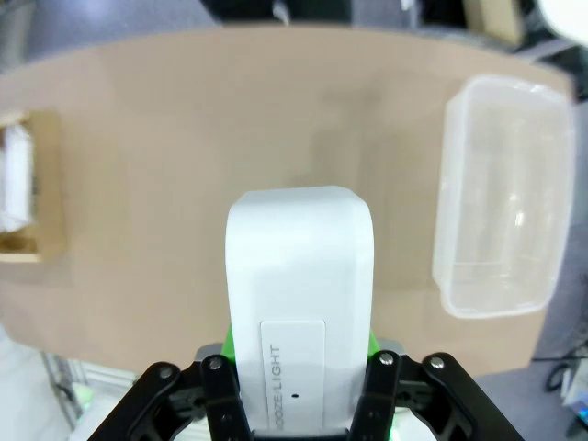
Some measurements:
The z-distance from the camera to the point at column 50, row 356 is one hundred fifty-two centimetres.
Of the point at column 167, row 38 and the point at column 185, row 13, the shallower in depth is the point at column 167, row 38.
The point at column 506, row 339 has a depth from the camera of fifty-four centimetres.
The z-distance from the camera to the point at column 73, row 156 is forty-seven centimetres.
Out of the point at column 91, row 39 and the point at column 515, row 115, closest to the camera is the point at column 515, row 115.
